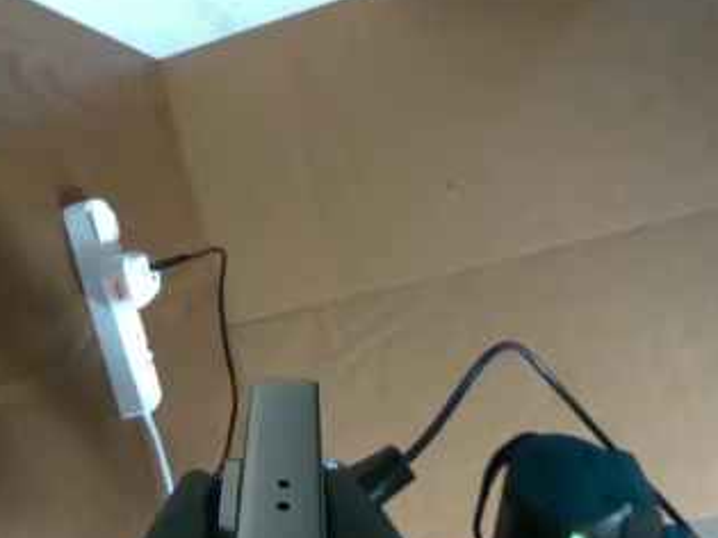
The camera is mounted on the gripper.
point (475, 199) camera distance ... 1031 mm
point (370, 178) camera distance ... 1045 mm
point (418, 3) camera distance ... 1014 mm
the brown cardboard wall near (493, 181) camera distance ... 1026 mm
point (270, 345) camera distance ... 1085 mm
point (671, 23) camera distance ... 980 mm
